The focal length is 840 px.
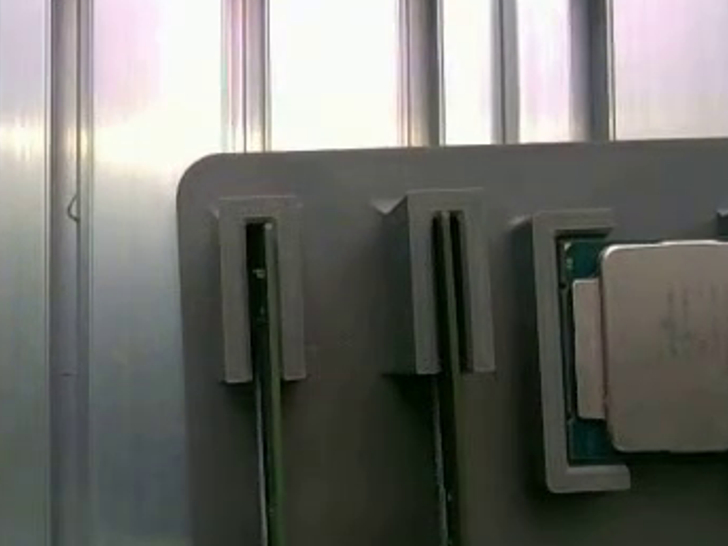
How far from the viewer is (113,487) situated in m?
0.176

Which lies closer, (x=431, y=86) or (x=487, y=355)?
(x=487, y=355)

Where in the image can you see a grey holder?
(357, 523)

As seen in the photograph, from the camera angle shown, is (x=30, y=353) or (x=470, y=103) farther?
(x=470, y=103)

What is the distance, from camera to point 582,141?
0.198 metres

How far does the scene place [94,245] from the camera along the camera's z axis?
0.600 ft

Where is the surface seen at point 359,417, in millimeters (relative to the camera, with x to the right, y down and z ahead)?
(-1, 31, 180)

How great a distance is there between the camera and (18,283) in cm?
18.1

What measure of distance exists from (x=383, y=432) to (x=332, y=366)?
18 millimetres

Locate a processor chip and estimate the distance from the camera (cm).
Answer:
(692, 343), 17.9 cm

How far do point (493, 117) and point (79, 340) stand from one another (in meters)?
0.108

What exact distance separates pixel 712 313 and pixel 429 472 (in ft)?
0.216

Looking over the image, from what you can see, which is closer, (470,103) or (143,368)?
(143,368)

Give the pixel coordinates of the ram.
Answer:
[266,355]

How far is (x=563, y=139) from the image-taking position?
0.667 ft

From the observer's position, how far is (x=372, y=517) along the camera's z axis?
177 millimetres

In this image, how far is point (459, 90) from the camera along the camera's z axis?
0.202m

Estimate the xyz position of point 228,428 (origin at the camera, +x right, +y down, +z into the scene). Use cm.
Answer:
(-2.9, 3.3, 17.5)

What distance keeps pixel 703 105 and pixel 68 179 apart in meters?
0.148

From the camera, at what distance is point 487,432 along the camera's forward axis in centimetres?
18.3
